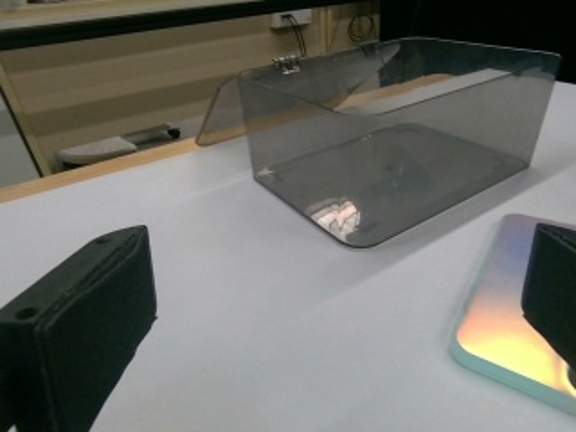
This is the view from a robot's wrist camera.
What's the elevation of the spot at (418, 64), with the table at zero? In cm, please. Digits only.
7.3
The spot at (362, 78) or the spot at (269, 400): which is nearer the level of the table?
spot at (269, 400)
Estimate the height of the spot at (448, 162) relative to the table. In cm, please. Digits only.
4.6
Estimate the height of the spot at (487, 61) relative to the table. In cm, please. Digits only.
8.6
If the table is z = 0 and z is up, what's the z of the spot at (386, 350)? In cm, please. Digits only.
0.0
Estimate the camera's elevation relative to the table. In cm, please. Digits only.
17.2
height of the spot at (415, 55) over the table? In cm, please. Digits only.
8.2
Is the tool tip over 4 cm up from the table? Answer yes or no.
yes
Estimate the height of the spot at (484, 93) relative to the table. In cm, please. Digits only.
9.0
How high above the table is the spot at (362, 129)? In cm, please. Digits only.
9.1
